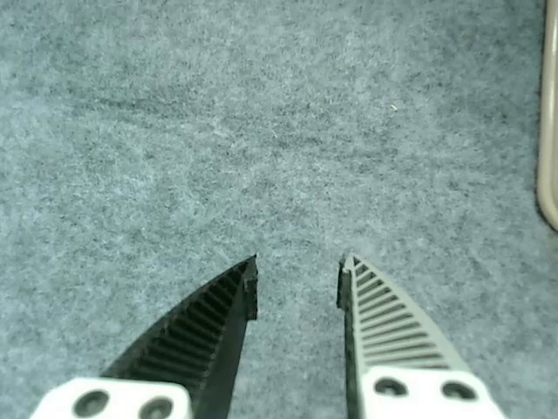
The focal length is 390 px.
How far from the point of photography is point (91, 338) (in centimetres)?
13.8

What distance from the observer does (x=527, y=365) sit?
0.129 meters

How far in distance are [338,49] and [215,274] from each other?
0.096 m

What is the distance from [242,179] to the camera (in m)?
0.145

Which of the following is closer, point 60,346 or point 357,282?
point 357,282

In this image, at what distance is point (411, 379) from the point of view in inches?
2.82

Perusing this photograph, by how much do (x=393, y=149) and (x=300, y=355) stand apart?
8.0 cm

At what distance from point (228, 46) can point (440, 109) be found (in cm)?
8.3

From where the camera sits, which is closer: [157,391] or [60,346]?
[157,391]

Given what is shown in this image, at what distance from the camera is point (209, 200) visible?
0.473 ft

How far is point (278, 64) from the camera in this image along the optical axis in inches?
5.90

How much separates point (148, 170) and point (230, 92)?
1.68 inches

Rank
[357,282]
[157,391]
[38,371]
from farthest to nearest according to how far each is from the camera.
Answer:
[38,371]
[357,282]
[157,391]

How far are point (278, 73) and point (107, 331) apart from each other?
112 mm

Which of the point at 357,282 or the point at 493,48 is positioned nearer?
the point at 357,282

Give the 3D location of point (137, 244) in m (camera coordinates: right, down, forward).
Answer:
(-0.051, 0.012, 0.143)

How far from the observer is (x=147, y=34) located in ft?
0.511

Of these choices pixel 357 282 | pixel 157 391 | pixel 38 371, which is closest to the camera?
pixel 157 391

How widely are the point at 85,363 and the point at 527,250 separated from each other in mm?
156

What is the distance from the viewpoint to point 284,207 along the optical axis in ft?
0.466

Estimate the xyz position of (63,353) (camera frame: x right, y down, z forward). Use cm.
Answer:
(-7.5, 5.0, 13.7)

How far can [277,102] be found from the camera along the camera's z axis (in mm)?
148

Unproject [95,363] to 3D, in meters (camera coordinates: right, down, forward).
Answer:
(-0.063, 0.053, 0.136)
